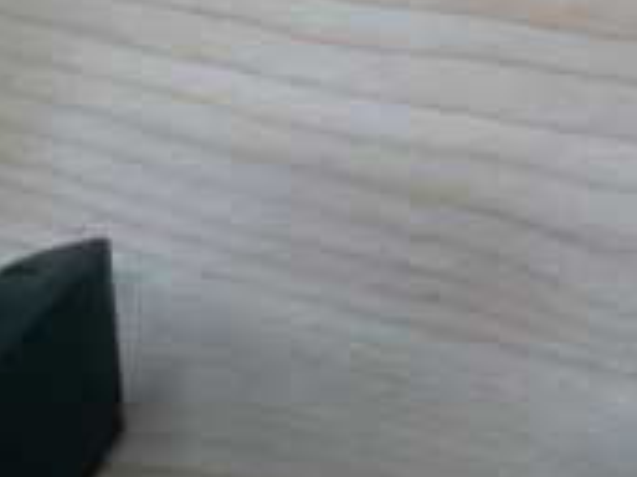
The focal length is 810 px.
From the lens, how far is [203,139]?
0.121 metres

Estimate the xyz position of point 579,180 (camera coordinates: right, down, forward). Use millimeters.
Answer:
(37, -8, 114)

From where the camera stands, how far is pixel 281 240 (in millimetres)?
112

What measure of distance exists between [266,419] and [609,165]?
0.060 meters

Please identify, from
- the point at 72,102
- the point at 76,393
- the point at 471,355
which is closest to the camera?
the point at 76,393

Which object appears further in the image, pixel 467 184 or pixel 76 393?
pixel 467 184

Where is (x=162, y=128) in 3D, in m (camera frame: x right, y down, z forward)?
(-0.023, -0.016, 0.122)

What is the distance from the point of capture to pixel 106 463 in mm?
99

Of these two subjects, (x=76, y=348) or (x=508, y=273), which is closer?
(x=76, y=348)

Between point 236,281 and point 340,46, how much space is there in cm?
4.3

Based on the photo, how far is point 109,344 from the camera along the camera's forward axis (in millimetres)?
88

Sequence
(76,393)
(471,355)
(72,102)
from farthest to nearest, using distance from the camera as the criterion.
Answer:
1. (72,102)
2. (471,355)
3. (76,393)

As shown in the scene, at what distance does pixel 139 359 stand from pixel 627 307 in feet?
0.209

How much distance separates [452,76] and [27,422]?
0.266 ft

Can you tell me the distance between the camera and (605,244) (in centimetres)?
10.9

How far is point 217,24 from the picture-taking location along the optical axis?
0.132m

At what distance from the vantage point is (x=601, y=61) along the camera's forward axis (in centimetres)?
12.4

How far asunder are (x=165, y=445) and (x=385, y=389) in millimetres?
28

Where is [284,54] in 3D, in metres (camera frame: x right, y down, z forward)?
(-0.005, -0.029, 0.128)

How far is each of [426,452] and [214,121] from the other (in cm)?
5.8

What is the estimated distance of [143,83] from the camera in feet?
0.416

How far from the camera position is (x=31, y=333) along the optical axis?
0.072 m
